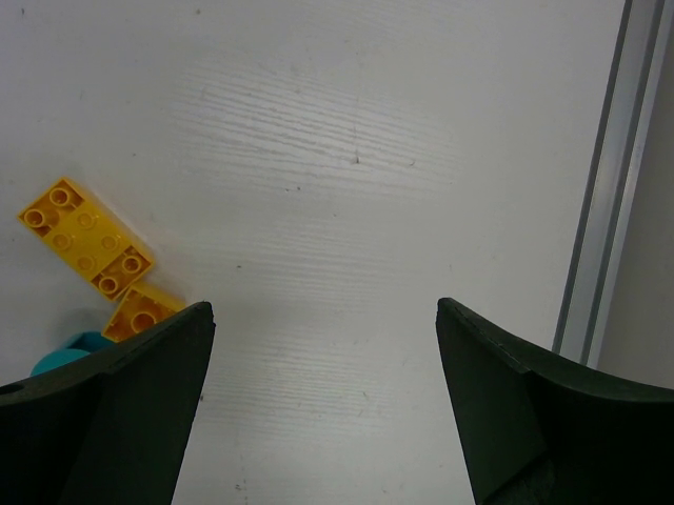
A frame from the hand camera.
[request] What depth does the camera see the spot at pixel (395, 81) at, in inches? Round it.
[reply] Depth: 10 in.
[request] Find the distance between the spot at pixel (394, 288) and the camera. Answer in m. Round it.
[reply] The camera is 0.28 m from the spot at pixel (394, 288).
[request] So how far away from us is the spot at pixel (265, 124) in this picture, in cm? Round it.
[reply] Around 25 cm.
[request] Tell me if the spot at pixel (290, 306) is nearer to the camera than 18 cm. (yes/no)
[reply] No.
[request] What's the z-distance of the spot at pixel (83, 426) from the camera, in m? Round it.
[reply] 0.07 m, roughly.
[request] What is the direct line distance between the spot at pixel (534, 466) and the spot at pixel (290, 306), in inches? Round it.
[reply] Best guess: 8 in.
